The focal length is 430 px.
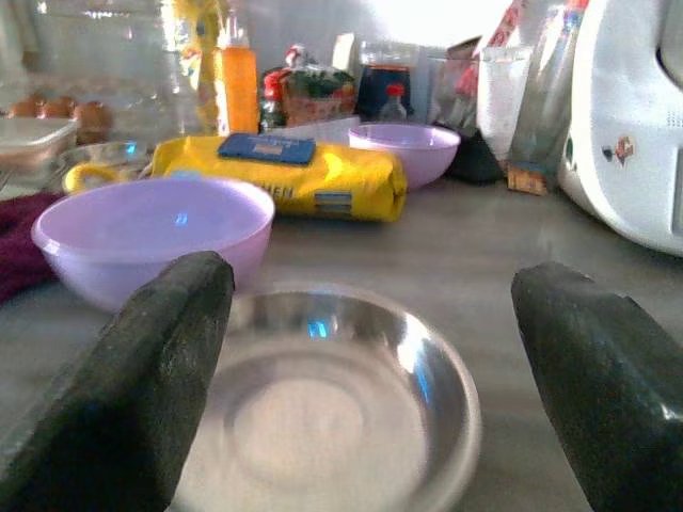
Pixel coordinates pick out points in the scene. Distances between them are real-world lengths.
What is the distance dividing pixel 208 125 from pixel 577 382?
27.08 inches

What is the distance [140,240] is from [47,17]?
66.0cm

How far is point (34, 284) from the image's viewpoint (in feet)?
0.974

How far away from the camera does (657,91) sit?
1.342 feet

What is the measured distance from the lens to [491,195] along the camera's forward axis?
0.529 meters

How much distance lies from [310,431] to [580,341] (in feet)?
0.536

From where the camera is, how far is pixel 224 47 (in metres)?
0.514

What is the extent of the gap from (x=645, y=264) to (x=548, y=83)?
311 mm

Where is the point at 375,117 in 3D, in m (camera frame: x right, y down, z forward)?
(0.049, -0.185, 0.607)

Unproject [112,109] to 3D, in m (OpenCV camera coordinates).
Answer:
(-0.363, -0.224, 0.687)

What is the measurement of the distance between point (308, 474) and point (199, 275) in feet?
0.456

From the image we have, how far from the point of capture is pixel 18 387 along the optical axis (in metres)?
0.222

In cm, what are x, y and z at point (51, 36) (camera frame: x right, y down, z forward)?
(-49.1, -36.2, 73.4)

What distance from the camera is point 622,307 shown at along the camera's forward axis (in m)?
0.070

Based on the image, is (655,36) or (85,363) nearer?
(85,363)

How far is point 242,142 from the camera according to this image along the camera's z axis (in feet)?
1.434

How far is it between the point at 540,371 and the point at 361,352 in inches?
6.39

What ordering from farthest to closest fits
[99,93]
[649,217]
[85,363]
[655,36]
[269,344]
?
[99,93]
[655,36]
[649,217]
[269,344]
[85,363]

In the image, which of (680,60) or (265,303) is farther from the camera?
(680,60)

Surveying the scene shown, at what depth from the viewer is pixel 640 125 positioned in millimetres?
400

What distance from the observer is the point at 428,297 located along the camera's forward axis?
1.034ft

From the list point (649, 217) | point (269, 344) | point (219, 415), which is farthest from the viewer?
point (649, 217)
